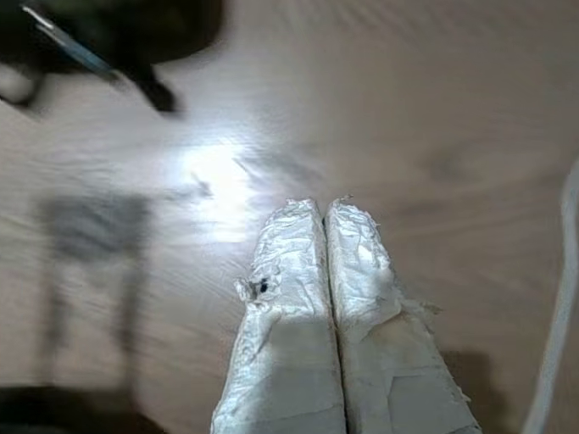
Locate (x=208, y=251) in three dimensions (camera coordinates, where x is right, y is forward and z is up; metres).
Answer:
(-0.092, 0.611, -0.039)

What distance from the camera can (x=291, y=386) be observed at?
0.075 metres

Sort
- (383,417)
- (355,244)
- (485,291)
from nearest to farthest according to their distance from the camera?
(383,417) → (355,244) → (485,291)

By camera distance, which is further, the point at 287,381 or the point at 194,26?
the point at 194,26

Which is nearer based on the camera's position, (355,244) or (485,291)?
(355,244)

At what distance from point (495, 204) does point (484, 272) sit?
0.246ft

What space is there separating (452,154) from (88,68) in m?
0.424

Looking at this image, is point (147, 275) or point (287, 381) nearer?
point (287, 381)

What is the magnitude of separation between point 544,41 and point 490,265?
0.837 feet

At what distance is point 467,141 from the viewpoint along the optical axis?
61.1 cm

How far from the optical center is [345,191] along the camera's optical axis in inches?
24.06

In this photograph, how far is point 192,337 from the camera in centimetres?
60.2

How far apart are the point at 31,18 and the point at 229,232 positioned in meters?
0.285

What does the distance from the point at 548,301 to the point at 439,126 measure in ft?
0.735

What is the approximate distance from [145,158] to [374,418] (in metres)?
0.586

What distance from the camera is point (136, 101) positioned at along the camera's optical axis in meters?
0.629

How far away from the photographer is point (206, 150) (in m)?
0.622

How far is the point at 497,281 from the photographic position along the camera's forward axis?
1.954 feet

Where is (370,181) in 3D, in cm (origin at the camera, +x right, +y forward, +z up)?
(8.9, 61.1, 3.8)

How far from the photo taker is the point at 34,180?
0.626 metres

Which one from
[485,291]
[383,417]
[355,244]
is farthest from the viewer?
[485,291]

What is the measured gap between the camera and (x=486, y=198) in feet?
1.982

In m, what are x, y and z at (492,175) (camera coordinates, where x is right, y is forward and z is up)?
(0.222, 0.606, 0.044)
